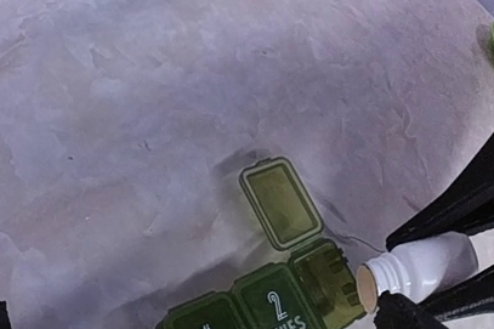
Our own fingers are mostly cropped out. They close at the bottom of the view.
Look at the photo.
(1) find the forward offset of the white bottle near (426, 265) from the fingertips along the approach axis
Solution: It's 3.7 centimetres.
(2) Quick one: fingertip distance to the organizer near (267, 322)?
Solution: 6.4 centimetres.
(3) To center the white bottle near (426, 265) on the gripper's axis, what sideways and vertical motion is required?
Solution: You'd move 8.9 centimetres right and 2.6 centimetres down.
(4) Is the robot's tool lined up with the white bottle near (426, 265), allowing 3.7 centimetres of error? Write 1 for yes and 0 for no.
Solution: 0
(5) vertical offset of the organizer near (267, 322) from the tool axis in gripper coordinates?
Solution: Go 4.6 centimetres down.
